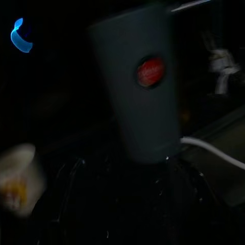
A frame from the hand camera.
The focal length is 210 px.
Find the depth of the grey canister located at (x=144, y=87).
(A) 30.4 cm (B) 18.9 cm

(A)

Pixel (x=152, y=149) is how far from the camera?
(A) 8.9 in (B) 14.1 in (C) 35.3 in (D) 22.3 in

(B)

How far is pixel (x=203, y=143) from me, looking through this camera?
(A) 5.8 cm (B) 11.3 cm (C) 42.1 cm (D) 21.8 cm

(C)

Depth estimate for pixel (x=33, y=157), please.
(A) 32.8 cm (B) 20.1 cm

(A)

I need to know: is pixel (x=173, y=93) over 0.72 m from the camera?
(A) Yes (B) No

(B)

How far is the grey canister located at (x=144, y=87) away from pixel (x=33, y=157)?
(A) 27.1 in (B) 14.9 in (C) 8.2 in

(C)

